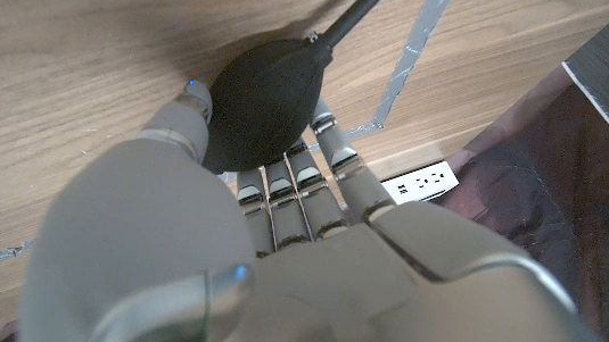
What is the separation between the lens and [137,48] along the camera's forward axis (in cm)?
11.5

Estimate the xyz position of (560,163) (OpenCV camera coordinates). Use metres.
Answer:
(0.466, -0.011, 0.526)

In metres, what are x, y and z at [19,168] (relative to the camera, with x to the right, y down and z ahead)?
(-0.180, -0.002, 0.142)

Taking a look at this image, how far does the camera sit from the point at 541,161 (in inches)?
21.37

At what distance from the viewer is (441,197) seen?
55.5 cm

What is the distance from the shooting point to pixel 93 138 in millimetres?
146

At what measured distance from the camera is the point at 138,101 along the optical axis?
5.44 inches

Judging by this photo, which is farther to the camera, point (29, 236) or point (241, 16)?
point (29, 236)

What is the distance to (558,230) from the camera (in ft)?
1.69

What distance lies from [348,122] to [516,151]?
485mm

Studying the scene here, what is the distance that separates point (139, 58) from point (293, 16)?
79 millimetres

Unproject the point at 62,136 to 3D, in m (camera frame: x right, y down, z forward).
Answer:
(-0.143, -0.019, 0.136)

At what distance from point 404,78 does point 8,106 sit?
254 millimetres

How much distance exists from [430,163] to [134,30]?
475mm

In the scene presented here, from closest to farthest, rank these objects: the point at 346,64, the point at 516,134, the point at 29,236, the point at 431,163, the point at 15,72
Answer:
the point at 15,72 < the point at 346,64 < the point at 29,236 < the point at 431,163 < the point at 516,134

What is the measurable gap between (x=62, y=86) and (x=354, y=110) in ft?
0.66

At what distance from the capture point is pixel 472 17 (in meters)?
0.19

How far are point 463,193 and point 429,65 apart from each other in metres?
0.42

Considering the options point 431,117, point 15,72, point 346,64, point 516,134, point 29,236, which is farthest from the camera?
point 516,134

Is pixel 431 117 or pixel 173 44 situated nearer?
pixel 173 44

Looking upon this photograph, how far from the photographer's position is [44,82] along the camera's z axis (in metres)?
0.11

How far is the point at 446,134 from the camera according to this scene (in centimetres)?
37.9

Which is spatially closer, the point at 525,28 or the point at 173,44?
the point at 173,44
